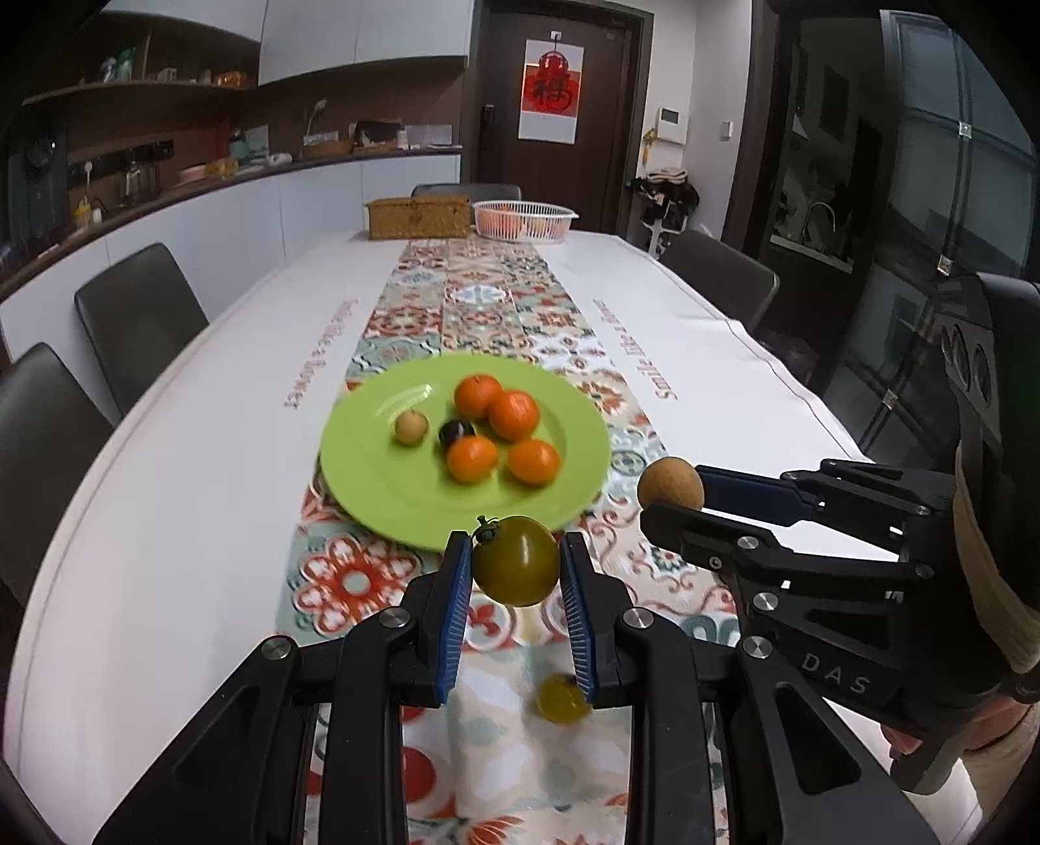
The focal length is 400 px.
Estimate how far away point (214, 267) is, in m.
1.012
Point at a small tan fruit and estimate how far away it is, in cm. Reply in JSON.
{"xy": [669, 480], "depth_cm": 15.1}
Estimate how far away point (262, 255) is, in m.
1.364
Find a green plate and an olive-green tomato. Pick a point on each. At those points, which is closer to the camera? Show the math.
Green plate: pixel (395, 488), depth ≈ 26.8 cm
Olive-green tomato: pixel (514, 552), depth ≈ 11.1 cm
Depths: 11.1 < 26.8
Closer to the camera: olive-green tomato
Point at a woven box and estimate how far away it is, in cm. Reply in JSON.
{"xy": [402, 218], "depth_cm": 84.2}
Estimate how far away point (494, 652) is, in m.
0.194
